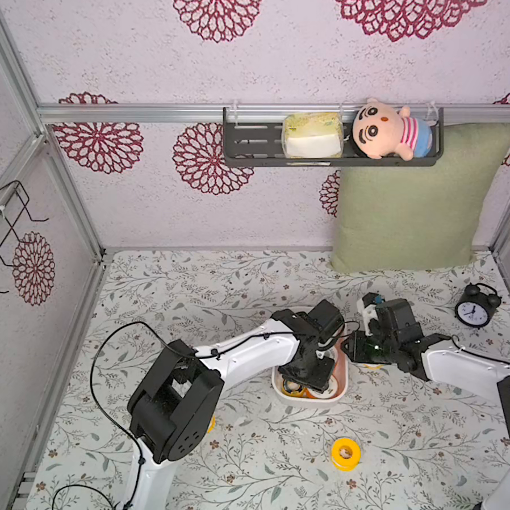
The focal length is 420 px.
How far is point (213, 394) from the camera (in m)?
0.51
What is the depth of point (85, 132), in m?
1.00
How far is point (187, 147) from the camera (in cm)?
104.2
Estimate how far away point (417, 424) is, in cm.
90.5
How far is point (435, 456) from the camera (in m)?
0.86
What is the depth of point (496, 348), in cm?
102.8
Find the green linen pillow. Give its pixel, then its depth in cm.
(387, 217), 103.5 cm
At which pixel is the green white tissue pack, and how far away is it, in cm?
(307, 136), 91.3 cm
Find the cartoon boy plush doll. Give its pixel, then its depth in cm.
(381, 130), 86.1 cm
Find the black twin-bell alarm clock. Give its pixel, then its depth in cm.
(474, 307), 103.3 cm
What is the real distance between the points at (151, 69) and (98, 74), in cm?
11.5
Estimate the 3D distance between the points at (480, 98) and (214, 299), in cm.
79.7
